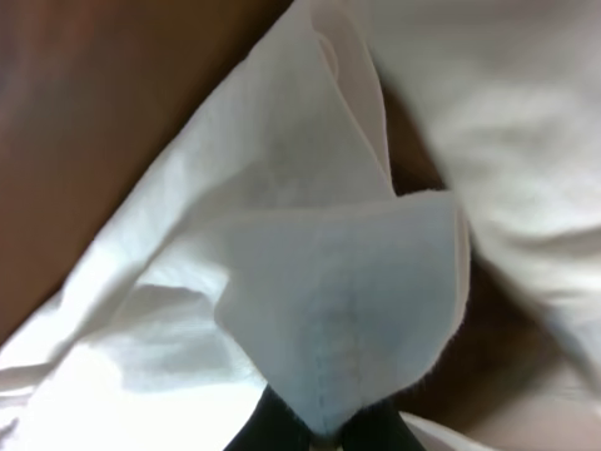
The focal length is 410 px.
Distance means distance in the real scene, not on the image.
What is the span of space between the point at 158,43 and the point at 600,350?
0.17 meters

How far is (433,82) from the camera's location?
3.95 inches

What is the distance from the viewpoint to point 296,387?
0.229 ft

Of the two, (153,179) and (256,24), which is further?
(153,179)

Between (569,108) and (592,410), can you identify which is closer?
(569,108)

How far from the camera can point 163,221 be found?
172mm

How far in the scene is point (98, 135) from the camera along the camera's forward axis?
0.17 meters

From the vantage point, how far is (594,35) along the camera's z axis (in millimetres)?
80

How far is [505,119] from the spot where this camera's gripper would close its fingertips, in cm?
7.6

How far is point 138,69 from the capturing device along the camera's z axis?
150 mm

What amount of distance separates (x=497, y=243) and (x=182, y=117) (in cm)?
11.6

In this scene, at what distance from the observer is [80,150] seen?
18.0cm

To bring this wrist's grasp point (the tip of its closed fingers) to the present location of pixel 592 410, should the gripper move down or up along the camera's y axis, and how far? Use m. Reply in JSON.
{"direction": "down", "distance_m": 0.029}

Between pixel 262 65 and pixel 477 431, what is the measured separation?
6.24 inches

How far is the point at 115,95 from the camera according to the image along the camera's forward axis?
0.16 meters

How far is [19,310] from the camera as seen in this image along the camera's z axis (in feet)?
0.87

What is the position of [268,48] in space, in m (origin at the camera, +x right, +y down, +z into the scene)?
(-0.009, -0.053, 0.122)

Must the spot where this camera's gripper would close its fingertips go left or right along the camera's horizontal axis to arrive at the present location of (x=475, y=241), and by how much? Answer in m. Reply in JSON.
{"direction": "right", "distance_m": 0.046}

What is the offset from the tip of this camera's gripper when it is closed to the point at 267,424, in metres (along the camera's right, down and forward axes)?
(-0.012, -0.005, -0.035)

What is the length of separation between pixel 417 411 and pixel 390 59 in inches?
5.41

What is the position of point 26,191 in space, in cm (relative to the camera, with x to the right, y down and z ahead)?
(-13.4, -1.7, 20.8)

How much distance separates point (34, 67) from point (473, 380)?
21.2 cm

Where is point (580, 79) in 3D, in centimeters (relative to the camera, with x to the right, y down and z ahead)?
(6.5, -3.4, 8.8)

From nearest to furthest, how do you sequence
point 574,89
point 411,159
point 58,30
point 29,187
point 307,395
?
point 307,395, point 574,89, point 411,159, point 58,30, point 29,187

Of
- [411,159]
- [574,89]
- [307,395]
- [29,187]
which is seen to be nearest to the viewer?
[307,395]

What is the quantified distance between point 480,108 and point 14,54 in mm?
181

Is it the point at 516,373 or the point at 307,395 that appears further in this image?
the point at 516,373
